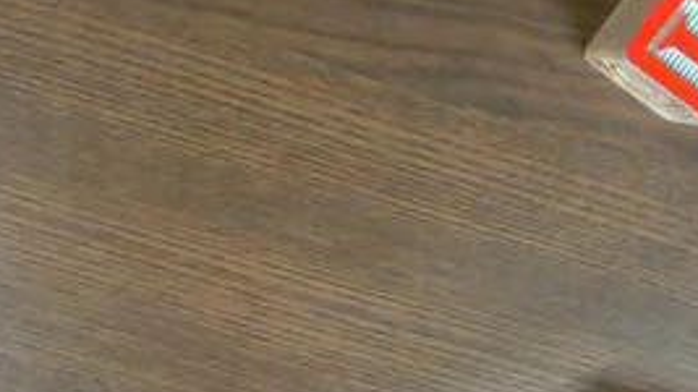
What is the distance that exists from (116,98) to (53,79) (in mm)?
17

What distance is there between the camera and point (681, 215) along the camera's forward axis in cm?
22.9

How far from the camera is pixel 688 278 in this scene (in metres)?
0.231

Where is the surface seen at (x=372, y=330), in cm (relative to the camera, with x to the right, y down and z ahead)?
(0.6, 3.7, 23.2)

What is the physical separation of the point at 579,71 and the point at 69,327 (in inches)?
6.00

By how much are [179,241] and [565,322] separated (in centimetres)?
10.7

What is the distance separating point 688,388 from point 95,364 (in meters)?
0.165

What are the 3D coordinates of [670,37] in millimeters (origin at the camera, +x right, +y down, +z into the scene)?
(70, -34, 193)

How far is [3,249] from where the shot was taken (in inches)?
8.93

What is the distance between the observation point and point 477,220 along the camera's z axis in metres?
0.228

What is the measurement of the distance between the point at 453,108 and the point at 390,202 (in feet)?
0.096

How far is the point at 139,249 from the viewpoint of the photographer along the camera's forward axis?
22.8 centimetres

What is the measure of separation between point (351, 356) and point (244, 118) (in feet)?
0.232

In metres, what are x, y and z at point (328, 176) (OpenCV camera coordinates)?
(-0.006, -0.005, 0.226)

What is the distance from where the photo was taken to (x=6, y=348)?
0.231 metres

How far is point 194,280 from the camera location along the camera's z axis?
22.9cm

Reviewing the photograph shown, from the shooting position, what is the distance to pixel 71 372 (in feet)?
0.761

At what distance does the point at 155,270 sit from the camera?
0.228 m
